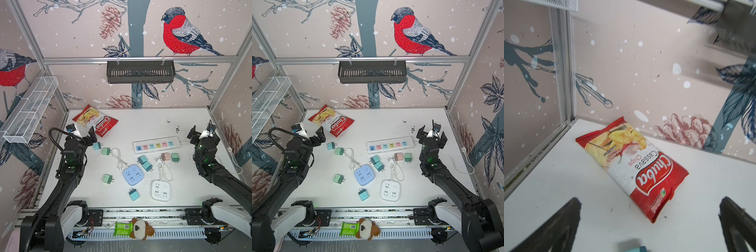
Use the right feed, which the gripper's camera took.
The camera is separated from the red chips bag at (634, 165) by 14 inches.
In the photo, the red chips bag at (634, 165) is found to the left of the gripper.
